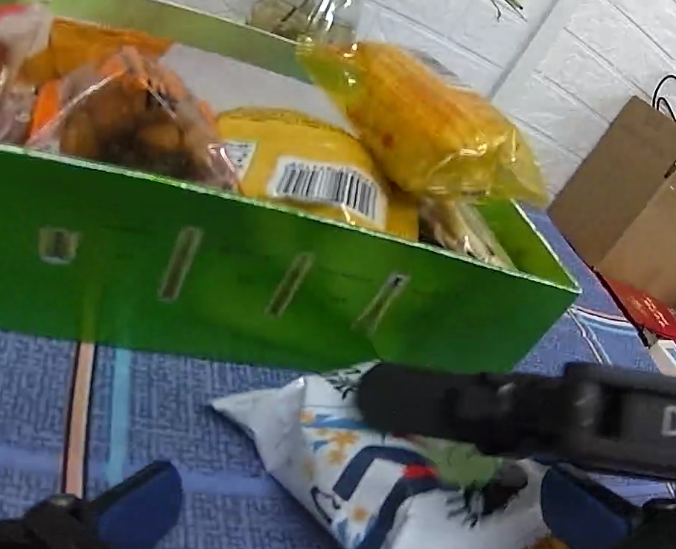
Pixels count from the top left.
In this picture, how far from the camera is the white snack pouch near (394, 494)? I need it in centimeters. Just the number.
13.5
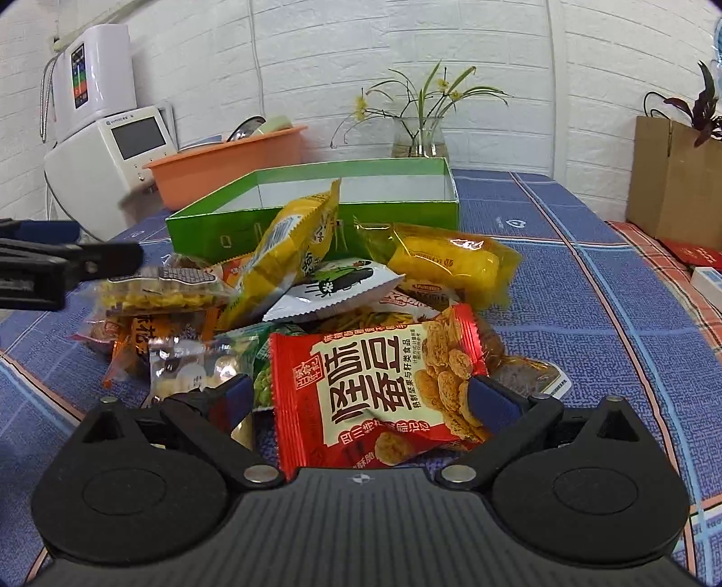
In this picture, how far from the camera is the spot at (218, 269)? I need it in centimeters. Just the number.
26.6
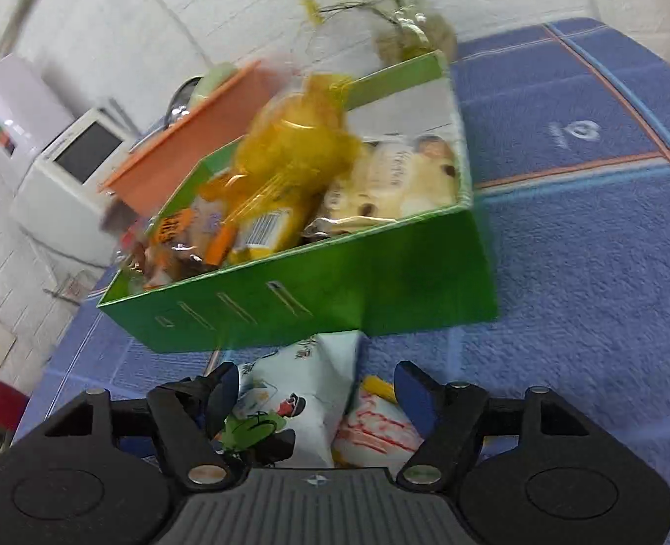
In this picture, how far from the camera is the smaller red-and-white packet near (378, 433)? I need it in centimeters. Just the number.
14.6
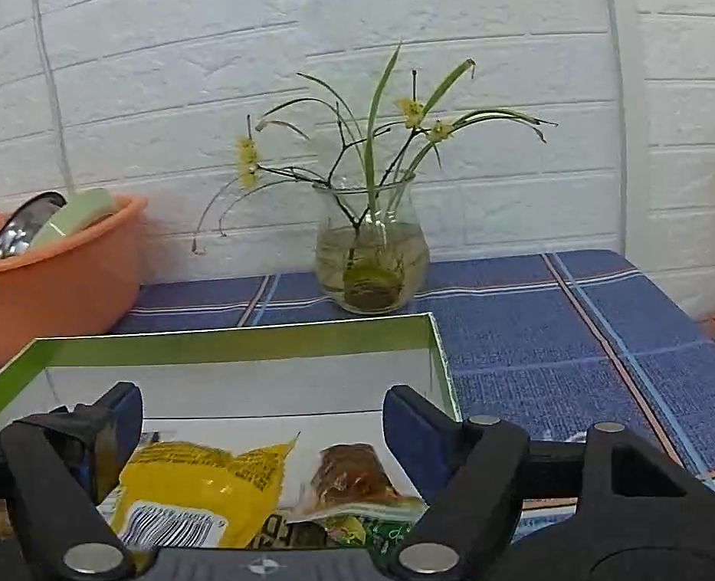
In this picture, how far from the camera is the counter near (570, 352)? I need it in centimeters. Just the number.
42.3
